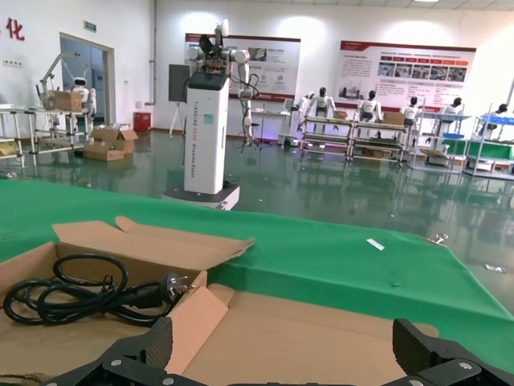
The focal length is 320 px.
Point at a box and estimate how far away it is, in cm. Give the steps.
Position in the image: (391, 118)
Edge pixels: (384, 117), (404, 119)
Apparent span = sqrt((404 - 384)**2 + (119 - 117)**2) = 20 px
True span ~ 34.9 cm
Distance = focal length * true span / apparent span = 320 * 34.9 / 20 = 558.4 cm
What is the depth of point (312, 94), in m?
6.176
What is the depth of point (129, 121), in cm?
663.5
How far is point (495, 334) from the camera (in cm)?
42.6
